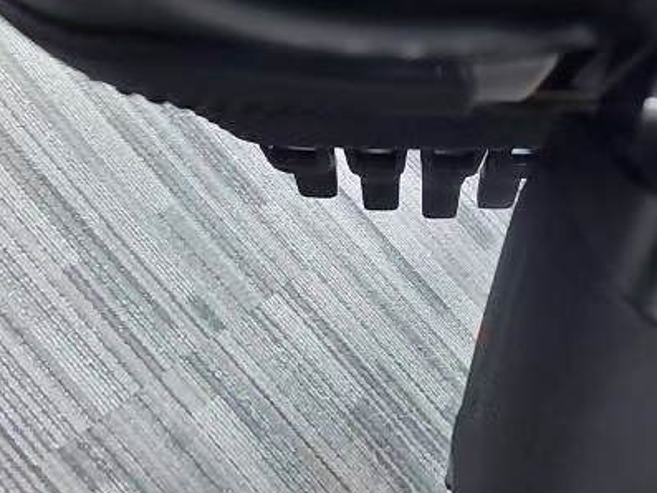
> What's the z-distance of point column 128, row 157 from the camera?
58.6 centimetres
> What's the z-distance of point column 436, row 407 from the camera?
54.2 centimetres
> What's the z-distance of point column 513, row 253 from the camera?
5.9 centimetres
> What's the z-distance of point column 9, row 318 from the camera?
51.2 centimetres
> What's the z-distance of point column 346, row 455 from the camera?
51.1 centimetres
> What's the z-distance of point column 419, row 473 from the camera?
51.5 centimetres
